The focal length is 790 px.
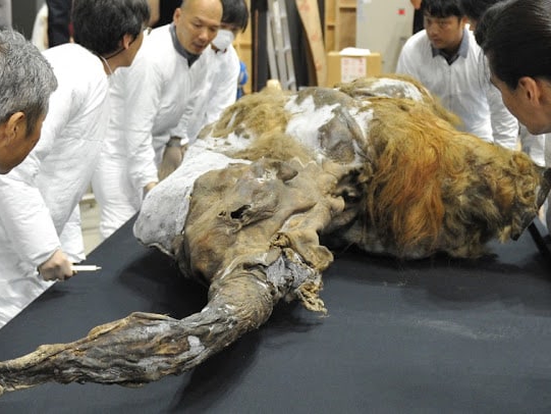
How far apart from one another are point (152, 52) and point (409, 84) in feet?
3.61

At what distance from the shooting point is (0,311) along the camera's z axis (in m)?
2.23

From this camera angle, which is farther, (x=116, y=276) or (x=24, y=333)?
(x=116, y=276)

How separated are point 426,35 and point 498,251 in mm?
1549

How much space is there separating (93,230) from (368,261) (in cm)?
259

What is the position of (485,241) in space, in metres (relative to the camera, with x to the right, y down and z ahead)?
(0.59, 0.10, 2.24)

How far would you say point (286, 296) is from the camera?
170 cm

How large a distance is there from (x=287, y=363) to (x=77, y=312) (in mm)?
535

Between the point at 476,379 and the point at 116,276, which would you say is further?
the point at 116,276

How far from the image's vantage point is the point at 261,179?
1903 millimetres

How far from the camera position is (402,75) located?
8.92ft

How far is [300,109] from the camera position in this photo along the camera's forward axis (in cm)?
237

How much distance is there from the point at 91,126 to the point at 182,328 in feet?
3.39

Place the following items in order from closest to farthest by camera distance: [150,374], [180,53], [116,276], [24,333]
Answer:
[150,374], [24,333], [116,276], [180,53]

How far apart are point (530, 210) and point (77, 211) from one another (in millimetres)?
1447

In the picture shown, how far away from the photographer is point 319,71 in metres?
6.82

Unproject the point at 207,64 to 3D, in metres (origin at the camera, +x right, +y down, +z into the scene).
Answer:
(-0.31, -0.65, 3.57)

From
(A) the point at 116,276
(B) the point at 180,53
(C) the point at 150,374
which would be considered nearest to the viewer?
(C) the point at 150,374

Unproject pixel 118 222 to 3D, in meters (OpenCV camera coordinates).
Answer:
(-0.67, 0.07, 3.33)

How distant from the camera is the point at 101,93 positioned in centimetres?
222

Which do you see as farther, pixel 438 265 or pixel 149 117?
pixel 149 117

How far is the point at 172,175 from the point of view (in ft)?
6.98

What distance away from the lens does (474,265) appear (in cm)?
222
